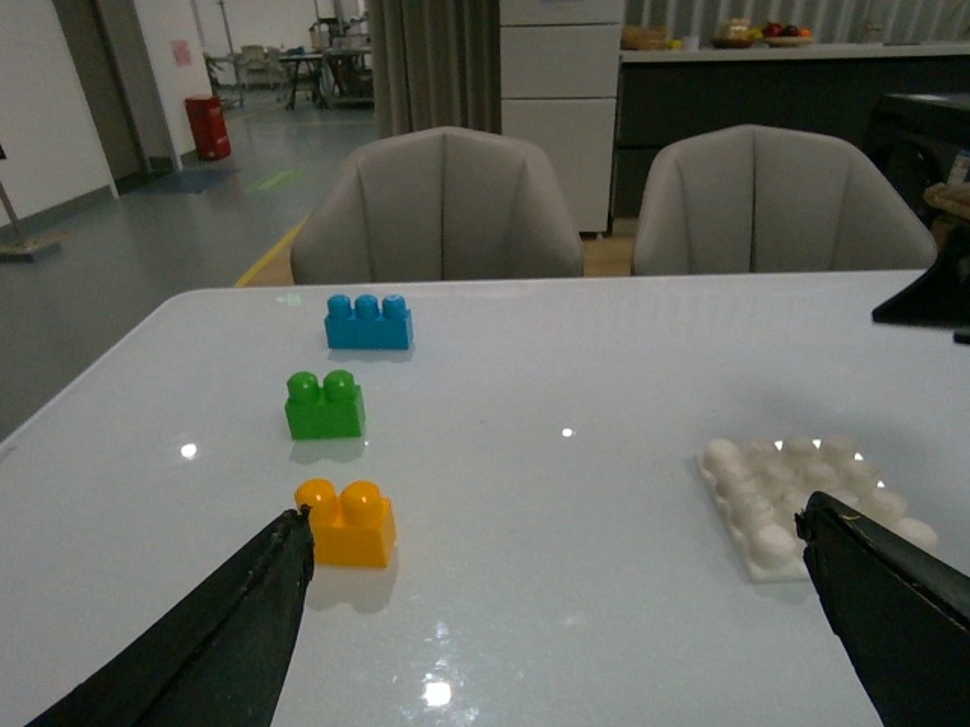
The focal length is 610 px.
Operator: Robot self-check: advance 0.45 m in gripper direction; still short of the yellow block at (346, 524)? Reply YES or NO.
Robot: NO
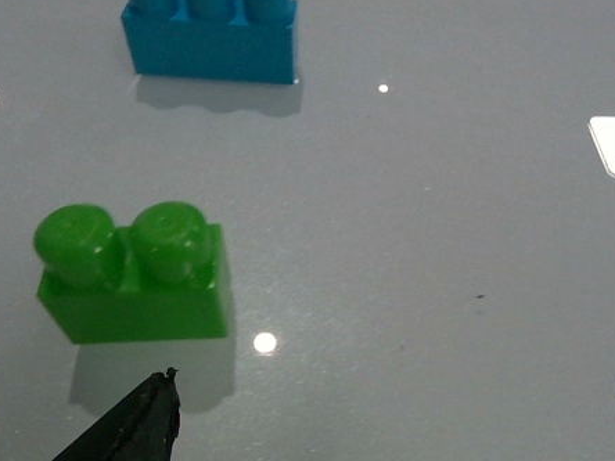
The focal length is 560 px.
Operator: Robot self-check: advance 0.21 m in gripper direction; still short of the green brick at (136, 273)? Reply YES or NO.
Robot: NO
